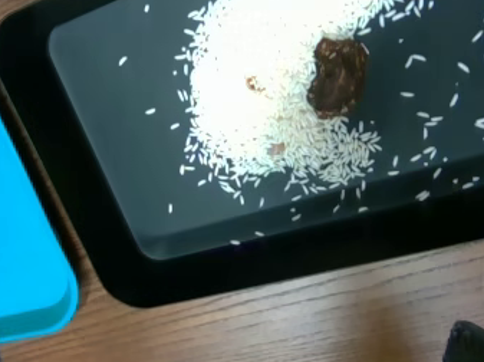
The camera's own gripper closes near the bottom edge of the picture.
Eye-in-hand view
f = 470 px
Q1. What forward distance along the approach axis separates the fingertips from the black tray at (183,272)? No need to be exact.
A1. Around 19 cm.

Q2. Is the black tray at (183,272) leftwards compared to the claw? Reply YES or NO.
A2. YES.

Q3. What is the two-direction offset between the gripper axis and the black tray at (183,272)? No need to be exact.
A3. Left by 3 cm and down by 12 cm.

